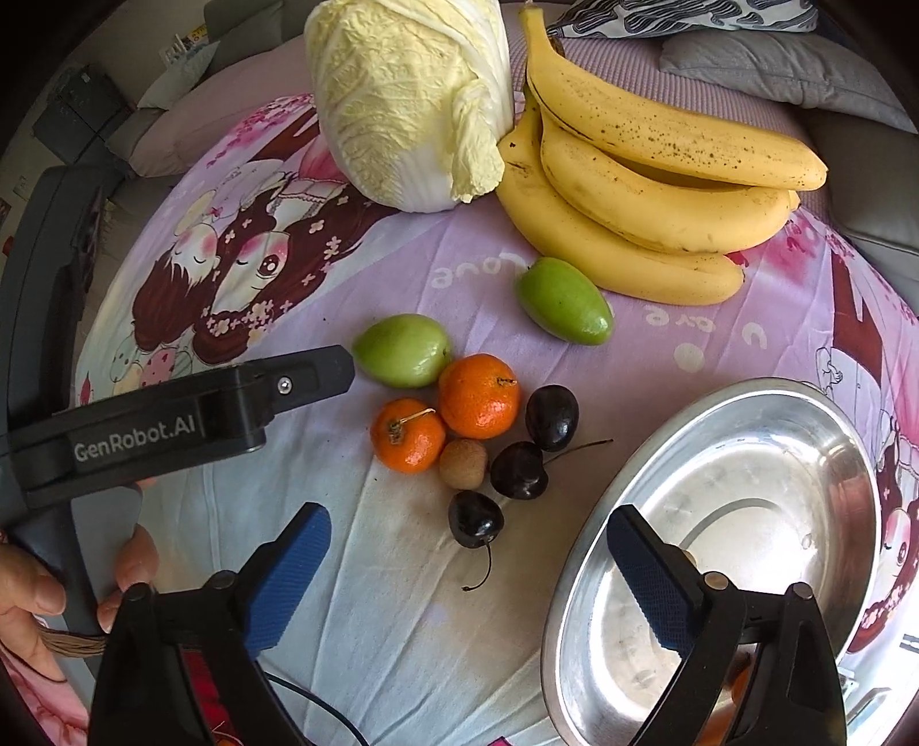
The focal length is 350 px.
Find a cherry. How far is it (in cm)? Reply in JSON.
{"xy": [475, 520], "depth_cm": 15.5}
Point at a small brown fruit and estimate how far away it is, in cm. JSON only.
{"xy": [464, 463], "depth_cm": 16.5}
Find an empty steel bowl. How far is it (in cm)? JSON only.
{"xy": [718, 551], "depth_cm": 14.6}
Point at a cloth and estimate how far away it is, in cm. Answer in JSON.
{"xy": [402, 603], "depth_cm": 16.6}
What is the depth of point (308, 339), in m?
0.214
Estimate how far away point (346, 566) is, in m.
0.176
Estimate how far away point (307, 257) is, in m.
0.232
